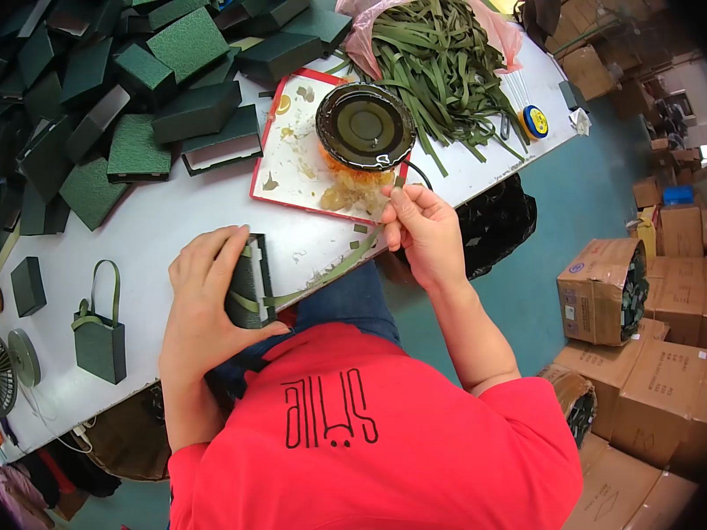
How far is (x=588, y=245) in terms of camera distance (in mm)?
1354

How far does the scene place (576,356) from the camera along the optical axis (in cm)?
124.1

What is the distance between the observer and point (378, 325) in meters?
0.498

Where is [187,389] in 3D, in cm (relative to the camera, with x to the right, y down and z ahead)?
(-16.5, 12.6, 21.4)

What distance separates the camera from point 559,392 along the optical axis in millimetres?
963

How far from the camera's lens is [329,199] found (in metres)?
0.333

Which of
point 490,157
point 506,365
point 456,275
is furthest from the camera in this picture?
point 490,157

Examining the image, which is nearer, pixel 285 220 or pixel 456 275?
pixel 456 275

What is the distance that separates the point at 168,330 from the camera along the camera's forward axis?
8.67 inches

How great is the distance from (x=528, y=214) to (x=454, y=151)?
60.1cm

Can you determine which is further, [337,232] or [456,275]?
[337,232]

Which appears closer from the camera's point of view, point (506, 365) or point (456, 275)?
point (456, 275)

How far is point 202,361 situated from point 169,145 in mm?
272

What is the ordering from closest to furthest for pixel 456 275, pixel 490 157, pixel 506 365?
pixel 456 275
pixel 506 365
pixel 490 157

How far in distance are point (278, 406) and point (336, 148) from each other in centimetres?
27.3

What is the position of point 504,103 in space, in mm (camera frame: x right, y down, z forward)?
(303, -321, 408)

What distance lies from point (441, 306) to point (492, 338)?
8.8cm

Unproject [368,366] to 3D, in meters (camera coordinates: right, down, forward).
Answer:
(0.016, 0.107, 0.272)

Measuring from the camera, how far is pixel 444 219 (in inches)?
10.72

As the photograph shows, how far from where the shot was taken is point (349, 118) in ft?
0.920

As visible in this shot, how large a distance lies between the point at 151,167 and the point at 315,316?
380 mm

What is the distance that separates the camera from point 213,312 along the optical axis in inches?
8.53

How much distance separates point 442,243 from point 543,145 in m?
0.446
